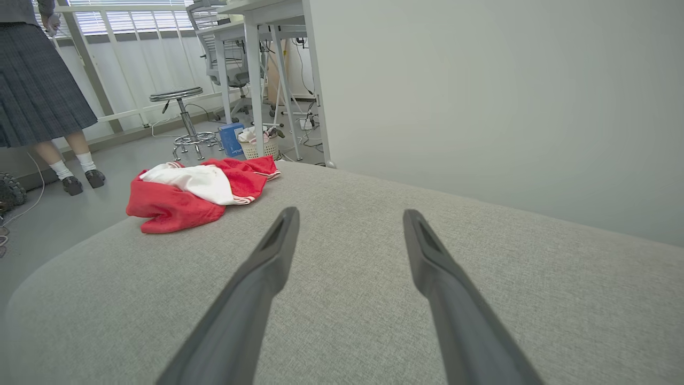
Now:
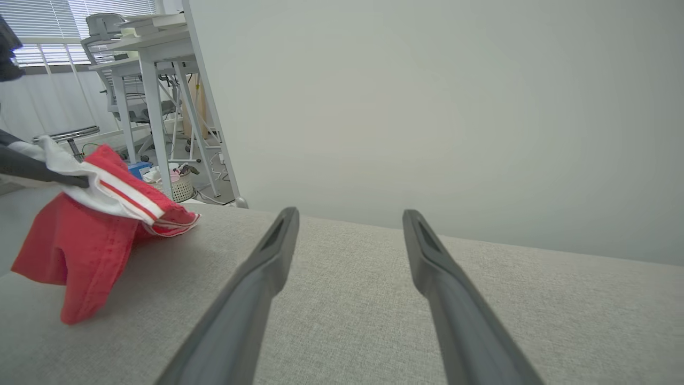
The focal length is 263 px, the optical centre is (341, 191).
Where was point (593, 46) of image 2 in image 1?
out of view
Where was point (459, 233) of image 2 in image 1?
[583, 225]
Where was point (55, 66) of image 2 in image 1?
[164, 31]
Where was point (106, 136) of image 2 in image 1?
[206, 97]
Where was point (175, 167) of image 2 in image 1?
[264, 129]
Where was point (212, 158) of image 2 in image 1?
[294, 123]
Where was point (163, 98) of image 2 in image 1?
[258, 63]
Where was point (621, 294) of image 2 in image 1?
out of view
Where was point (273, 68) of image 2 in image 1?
[387, 27]
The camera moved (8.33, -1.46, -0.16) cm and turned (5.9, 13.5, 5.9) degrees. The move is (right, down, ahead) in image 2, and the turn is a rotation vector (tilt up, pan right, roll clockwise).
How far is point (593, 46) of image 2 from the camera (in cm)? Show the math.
Match in image 1: out of view, so can't triangulate
Depth ≈ 36.0 cm
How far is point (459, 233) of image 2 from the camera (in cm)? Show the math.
Match in image 1: (583, 225)
Lens distortion: too large to triangulate
Depth ≈ 56.8 cm
